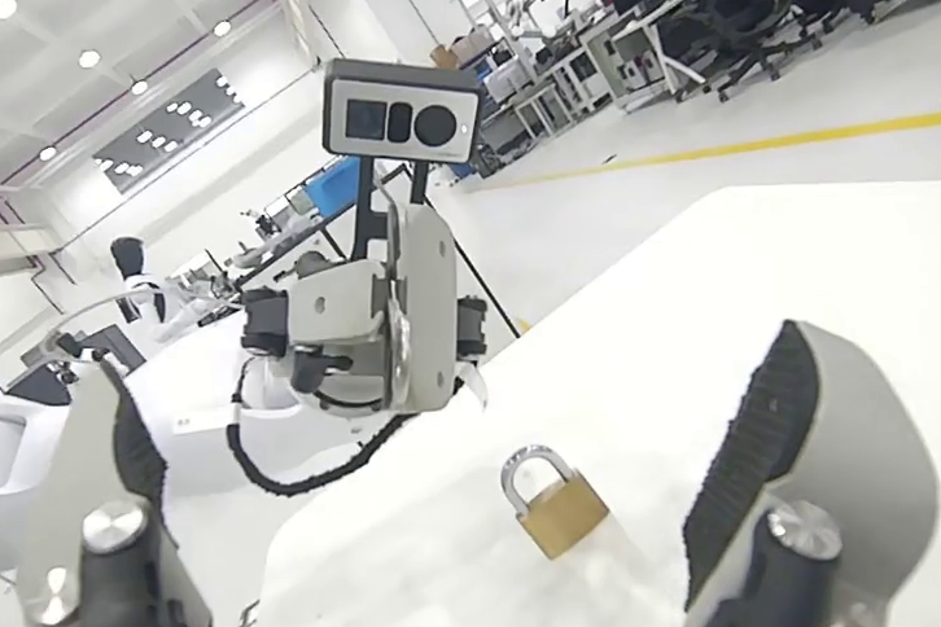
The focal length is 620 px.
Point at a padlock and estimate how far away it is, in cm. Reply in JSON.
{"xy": [564, 513], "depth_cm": 34.1}
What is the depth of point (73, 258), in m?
5.532
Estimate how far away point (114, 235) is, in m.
5.547
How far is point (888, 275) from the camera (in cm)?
35.5
